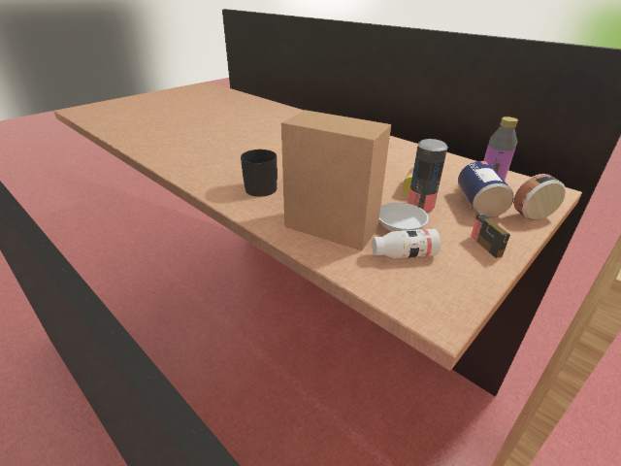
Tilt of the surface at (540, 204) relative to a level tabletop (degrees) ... 90
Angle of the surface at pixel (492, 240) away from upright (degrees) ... 0
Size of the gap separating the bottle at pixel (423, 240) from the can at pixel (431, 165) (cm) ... 10.8
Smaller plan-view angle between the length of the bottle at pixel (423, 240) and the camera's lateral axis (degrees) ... 7
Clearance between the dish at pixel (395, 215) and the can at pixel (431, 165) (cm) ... 0.9
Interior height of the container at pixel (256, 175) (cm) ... 7.5
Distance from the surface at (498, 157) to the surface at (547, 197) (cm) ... 14.7
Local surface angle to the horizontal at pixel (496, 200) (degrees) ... 90
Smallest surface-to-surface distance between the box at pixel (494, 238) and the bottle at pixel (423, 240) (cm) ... 9.0
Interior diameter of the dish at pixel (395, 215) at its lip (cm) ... 9.0
